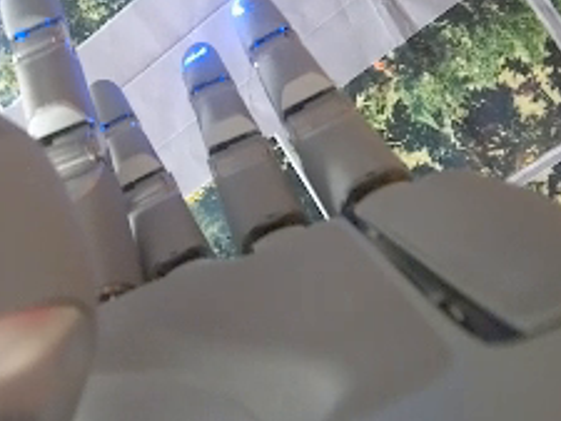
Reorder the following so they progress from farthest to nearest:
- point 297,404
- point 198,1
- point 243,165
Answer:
point 198,1 > point 243,165 > point 297,404

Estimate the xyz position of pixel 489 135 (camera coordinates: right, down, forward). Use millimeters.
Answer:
(149, -54, 447)

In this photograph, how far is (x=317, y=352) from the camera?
66mm

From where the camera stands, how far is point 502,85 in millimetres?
438

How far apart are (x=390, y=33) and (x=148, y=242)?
13.78 inches

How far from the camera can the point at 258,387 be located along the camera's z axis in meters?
0.064

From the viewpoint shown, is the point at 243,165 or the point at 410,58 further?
the point at 410,58

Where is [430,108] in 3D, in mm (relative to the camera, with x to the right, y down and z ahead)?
(107, -73, 442)

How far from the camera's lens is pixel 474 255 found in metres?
0.072

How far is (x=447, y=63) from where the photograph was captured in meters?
0.435

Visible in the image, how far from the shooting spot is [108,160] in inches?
5.09

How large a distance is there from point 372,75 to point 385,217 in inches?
14.34

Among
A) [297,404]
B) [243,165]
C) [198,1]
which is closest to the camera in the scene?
[297,404]

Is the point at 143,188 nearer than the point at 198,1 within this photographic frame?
Yes

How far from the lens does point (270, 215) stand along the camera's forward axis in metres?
0.117

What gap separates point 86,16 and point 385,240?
0.418 m

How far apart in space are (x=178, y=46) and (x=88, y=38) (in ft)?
0.258

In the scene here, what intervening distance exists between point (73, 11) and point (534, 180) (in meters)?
0.378

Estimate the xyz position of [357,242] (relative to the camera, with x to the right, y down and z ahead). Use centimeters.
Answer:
(1.0, 0.4, 8.5)

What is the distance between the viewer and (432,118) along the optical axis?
444mm

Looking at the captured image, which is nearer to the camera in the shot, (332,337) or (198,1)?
(332,337)

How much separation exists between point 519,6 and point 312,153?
36.4 cm

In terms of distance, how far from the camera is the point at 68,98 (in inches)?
5.07
